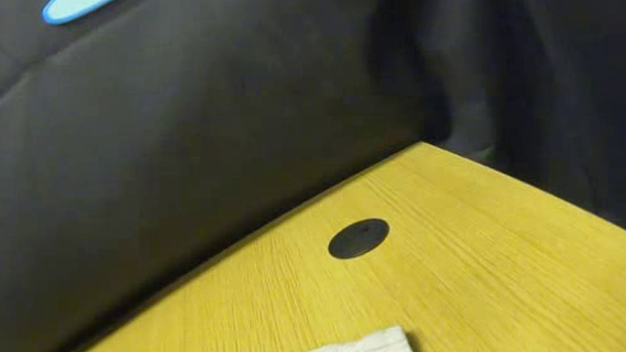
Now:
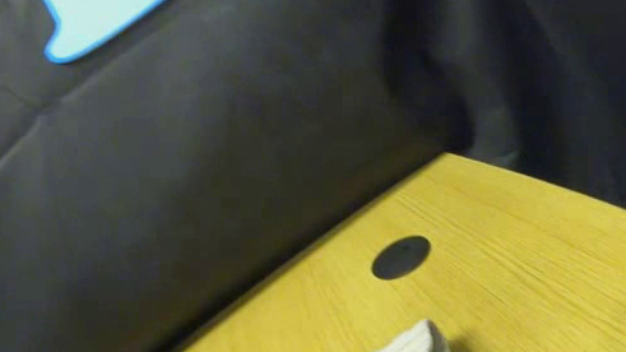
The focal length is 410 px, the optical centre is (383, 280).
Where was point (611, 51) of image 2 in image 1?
[601, 58]
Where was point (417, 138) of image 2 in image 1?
[393, 125]
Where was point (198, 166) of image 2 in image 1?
[171, 134]
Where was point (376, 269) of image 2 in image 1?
[333, 248]
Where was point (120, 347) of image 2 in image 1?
[77, 309]
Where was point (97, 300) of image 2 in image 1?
[60, 260]
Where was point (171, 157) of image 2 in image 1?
[147, 123]
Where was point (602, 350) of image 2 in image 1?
[542, 347]
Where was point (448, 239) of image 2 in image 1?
[407, 225]
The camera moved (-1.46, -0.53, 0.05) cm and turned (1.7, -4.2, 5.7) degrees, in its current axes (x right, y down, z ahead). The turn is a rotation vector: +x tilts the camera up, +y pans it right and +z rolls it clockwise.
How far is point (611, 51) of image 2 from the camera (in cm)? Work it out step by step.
Match in image 1: (601, 58)
Lens distortion: too large to triangulate
Estimated depth: about 34.4 cm
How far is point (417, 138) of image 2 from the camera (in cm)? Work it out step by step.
Match in image 1: (393, 125)
Lens distortion: too large to triangulate
Estimated depth: about 44.5 cm
